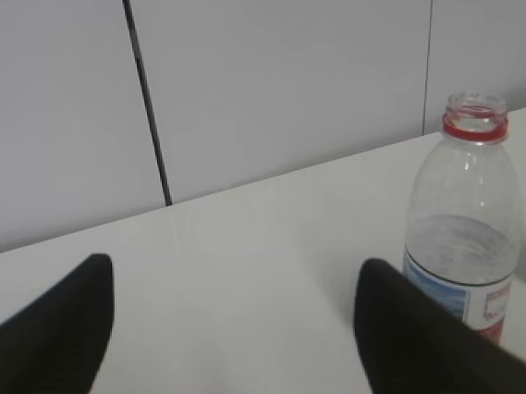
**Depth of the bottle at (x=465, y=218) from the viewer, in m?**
0.264 metres.

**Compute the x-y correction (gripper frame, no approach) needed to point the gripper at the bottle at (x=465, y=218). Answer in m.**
Right 0.131 metres, down 0.052 metres.

